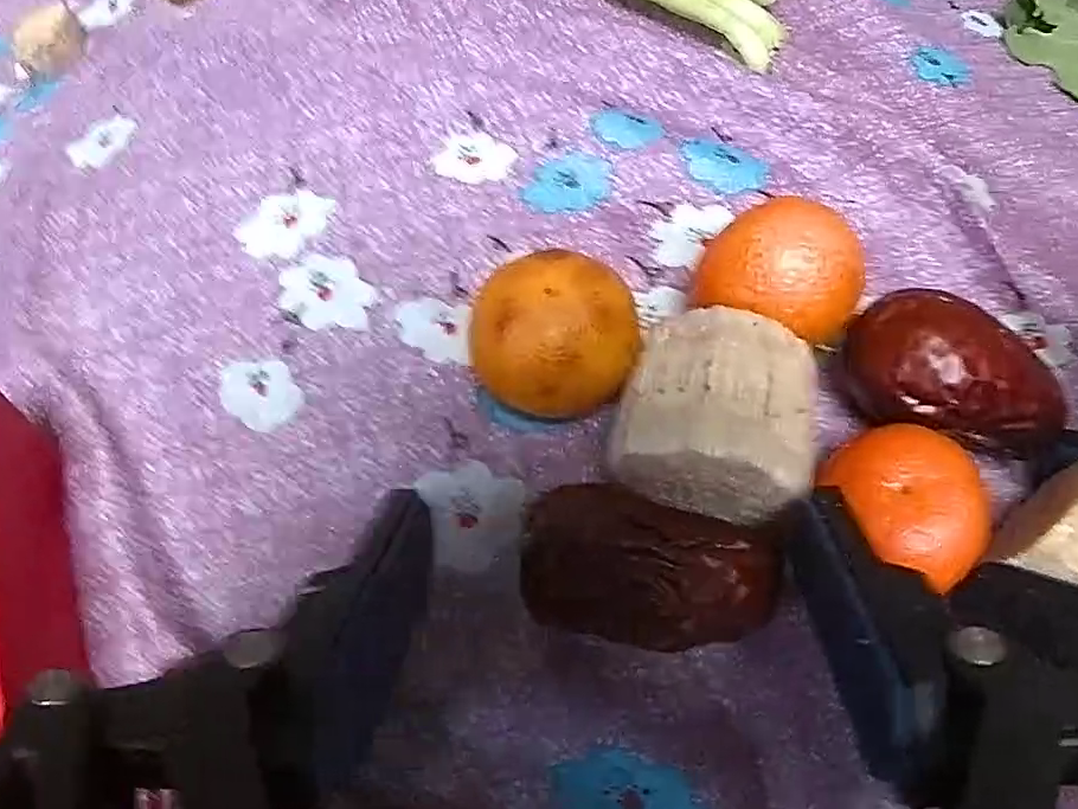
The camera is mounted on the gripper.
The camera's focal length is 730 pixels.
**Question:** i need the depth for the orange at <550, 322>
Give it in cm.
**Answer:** 13.0 cm

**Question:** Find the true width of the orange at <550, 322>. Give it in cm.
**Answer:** 3.2 cm

